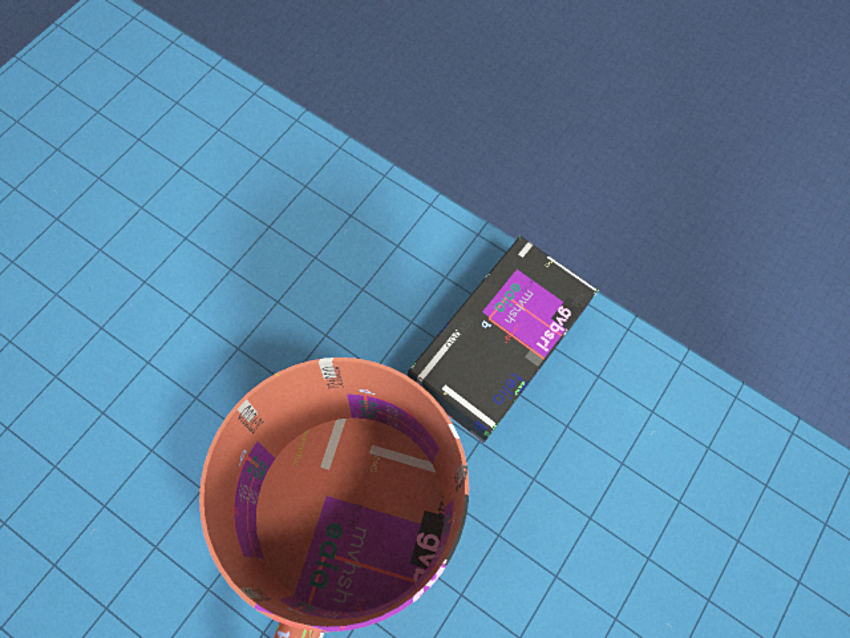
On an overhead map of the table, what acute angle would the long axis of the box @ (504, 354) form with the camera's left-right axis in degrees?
Approximately 52 degrees.

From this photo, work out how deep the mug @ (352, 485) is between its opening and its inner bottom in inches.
Approximately 3 inches.

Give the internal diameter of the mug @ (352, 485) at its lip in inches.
Approximately 3 inches.

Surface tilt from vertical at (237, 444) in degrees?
Approximately 0 degrees.

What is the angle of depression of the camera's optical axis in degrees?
Approximately 69 degrees.

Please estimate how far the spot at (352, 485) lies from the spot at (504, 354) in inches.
Approximately 3 inches.

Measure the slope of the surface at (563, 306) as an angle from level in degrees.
Approximately 0 degrees.

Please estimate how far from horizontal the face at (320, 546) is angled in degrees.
Approximately 0 degrees.

